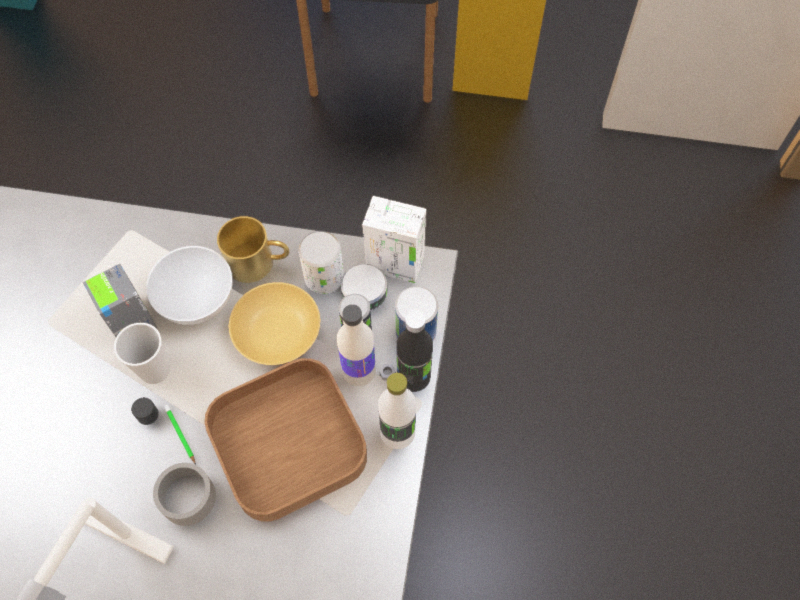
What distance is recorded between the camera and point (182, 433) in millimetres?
1498

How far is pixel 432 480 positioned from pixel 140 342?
3.457ft

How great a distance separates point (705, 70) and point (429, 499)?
4.814 feet

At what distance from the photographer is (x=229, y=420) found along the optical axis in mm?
1510

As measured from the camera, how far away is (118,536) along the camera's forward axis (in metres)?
1.41

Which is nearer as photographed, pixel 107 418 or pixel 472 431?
pixel 107 418

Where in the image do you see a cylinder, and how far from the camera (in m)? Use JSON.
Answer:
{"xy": [144, 411], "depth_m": 1.485}

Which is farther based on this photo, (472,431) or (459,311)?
(459,311)

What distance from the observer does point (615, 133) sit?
2.85m

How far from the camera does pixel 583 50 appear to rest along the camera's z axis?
9.872 feet

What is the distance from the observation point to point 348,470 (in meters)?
1.47

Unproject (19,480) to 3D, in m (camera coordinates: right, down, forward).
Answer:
(-0.638, 0.303, 1.468)

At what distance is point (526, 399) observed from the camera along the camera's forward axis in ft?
7.98

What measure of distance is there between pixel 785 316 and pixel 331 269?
1.59m

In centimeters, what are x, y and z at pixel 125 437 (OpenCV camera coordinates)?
(-47.1, 23.6, 150.2)

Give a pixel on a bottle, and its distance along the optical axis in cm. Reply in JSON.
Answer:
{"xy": [415, 352], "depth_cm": 140.0}

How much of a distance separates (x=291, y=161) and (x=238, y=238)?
47.10 inches

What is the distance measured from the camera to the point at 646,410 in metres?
2.42

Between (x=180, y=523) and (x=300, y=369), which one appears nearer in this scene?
(x=180, y=523)
